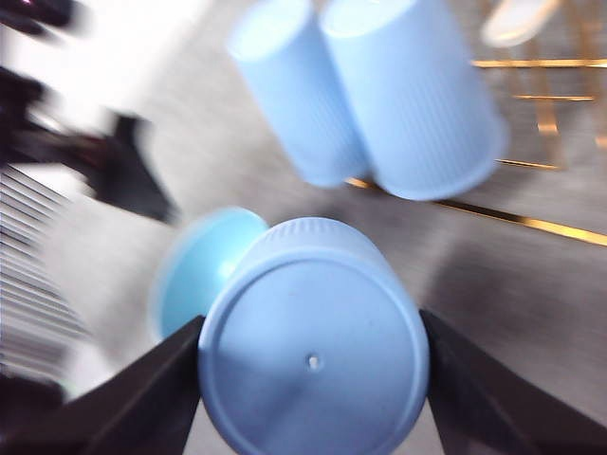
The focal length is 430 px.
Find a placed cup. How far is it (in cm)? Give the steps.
Pixel: (432, 127)
Edge pixels: (353, 112), (474, 68)
Span in pixels = sqrt((474 - 353)^2 + (112 - 68)^2) = 129 px
True span: about 6.6 cm
Depth = focal length * true span / span in pixels = 430 * 6.6 / 129 = 22.0 cm
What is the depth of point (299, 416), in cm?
10.0
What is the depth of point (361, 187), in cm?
35.8
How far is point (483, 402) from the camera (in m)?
0.08
